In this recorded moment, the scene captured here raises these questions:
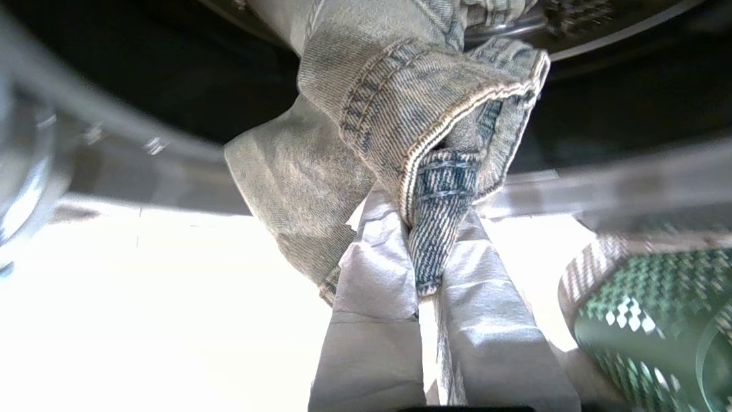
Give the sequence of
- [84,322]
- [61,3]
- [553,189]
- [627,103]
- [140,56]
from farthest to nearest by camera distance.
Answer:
[84,322] → [553,189] → [627,103] → [140,56] → [61,3]

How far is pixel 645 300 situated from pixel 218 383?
650mm

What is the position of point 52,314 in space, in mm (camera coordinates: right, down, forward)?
(-486, 168, 680)

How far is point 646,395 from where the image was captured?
560mm

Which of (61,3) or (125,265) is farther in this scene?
(125,265)

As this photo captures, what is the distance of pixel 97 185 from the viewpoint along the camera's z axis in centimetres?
31.6

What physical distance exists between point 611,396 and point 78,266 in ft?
2.744

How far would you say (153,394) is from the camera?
68.1 cm

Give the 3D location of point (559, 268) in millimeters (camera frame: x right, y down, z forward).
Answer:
(362, 117, 809)

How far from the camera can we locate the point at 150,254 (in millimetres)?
706

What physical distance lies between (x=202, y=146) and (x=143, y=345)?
50.5 centimetres

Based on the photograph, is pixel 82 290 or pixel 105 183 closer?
pixel 105 183

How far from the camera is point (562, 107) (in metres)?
0.383

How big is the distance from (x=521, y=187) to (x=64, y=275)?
2.263ft

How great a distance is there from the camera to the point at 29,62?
0.661 ft

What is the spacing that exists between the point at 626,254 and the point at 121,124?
0.739 metres

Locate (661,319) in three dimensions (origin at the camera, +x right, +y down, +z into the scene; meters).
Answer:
(0.378, 0.145, 0.545)

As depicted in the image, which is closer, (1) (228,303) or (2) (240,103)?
(2) (240,103)

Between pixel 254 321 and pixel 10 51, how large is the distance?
586 mm

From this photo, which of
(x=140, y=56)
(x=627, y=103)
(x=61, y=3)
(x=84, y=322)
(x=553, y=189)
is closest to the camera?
(x=61, y=3)

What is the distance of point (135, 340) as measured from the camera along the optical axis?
27.16 inches

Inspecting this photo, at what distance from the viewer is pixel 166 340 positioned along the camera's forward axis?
2.282 ft

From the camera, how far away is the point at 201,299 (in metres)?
0.713
